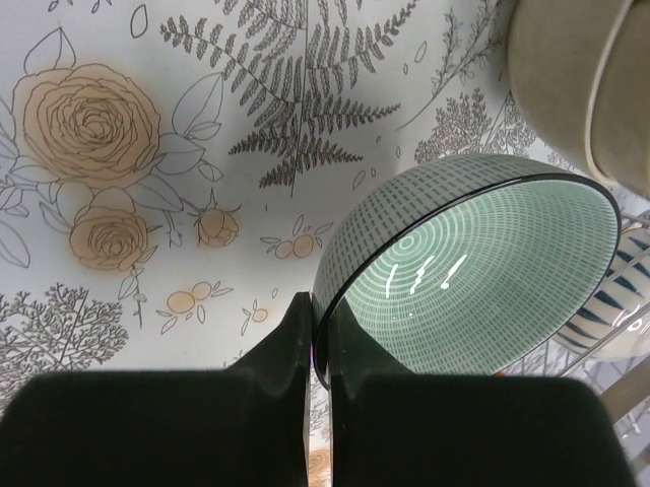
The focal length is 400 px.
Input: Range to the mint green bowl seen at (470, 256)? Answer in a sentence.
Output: It's roughly 17.8 centimeters from the lens.
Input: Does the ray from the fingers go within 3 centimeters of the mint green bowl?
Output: No.
